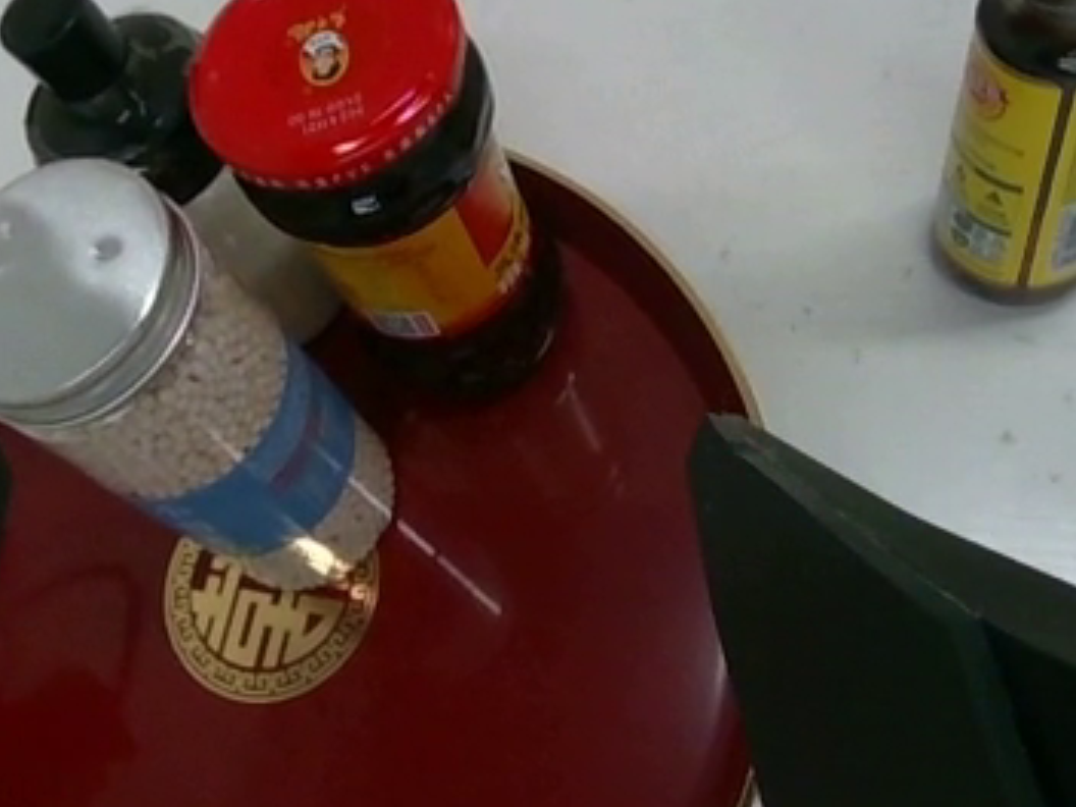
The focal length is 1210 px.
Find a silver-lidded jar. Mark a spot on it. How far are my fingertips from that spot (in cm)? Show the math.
Where the fingertips would meet: at (343, 451), depth ≈ 14.9 cm
Silver-lidded jar: at (84, 313), depth ≈ 24.0 cm
Forward = object depth − fingertip depth = 24.0 − 14.9 = 9.1 cm
Right of the fingertips ≈ -5.5 cm
Down from the fingertips ≈ -1.6 cm
Total distance = √(forward² + right² + down²) = √(9.1² + (-5.5)² + (-1.6)²) = 10.8 cm
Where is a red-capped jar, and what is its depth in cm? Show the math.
Location: (340, 93)
Edges: (306, 240), (490, 99)
Apparent span = √((490 − 306)² + (240 − 99)²) = 232 px
True span ≈ 5.4 cm
Depth = focal length × true span ÷ apparent span = 1210 × 5.4 ÷ 232 = 28.2 cm
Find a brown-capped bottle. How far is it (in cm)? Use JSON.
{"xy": [1062, 68], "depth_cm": 25.0}
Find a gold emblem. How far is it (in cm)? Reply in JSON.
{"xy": [261, 643], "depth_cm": 35.6}
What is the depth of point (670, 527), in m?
0.334
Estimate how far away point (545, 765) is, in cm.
31.4
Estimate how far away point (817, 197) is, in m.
0.369
